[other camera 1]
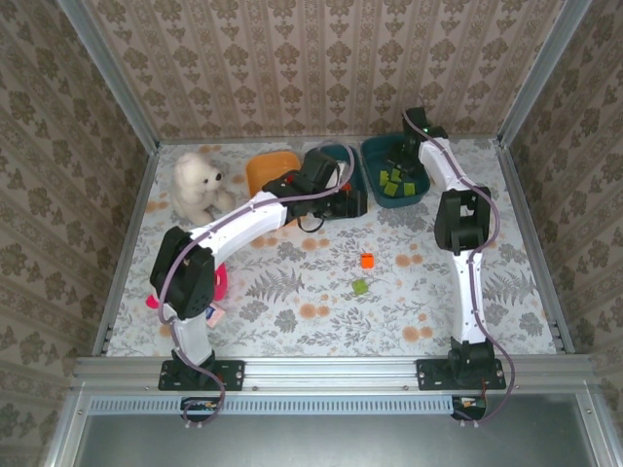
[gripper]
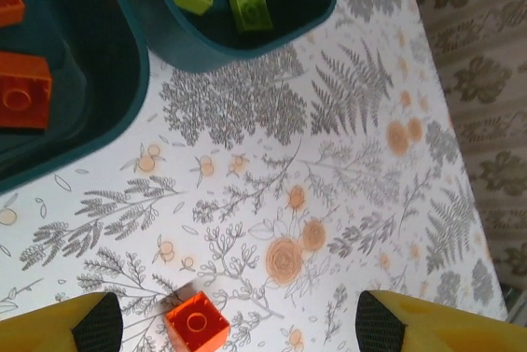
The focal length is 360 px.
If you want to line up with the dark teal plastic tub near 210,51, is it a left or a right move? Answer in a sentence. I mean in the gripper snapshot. To bring the tool in line with the dark teal plastic tub near 210,51, nudge it left.
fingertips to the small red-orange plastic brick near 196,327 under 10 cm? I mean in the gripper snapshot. no
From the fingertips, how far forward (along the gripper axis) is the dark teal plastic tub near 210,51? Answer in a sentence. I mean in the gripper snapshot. The axial distance from the jaws to the dark teal plastic tub near 210,51 is 15.8 cm.
